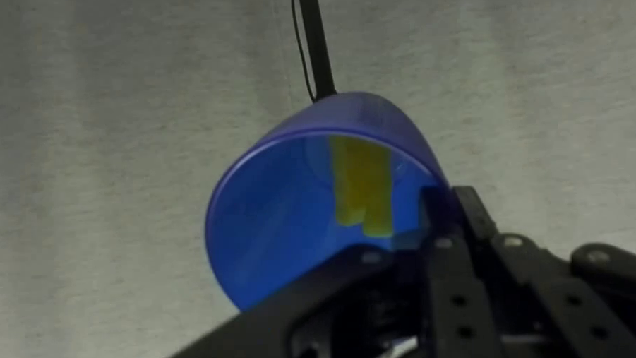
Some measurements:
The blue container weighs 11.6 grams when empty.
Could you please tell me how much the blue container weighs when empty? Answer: It weighs 11.6 grams when empty.
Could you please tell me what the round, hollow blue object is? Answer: It looks like a blue cup.
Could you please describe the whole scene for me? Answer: A blue cup with yellow pieces inside is seen against a plain greyish surface. Dark gripper parts reach in from the lower right and meet the cup's edge. A dark strip and a thin dark line extend from behind the cup toward the top of the photo.
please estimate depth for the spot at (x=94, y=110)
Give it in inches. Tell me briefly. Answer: Estimated at 42.5 inches.
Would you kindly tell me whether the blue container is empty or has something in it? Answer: It has something yellow inside it.
